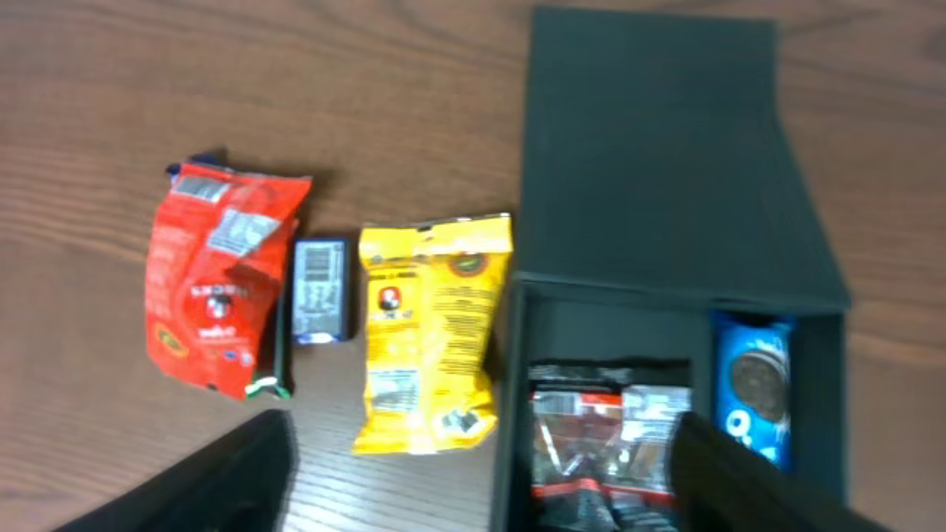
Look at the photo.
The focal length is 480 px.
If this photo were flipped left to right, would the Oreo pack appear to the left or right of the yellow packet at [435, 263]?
left
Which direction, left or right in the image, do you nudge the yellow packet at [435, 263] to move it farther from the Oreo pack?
left
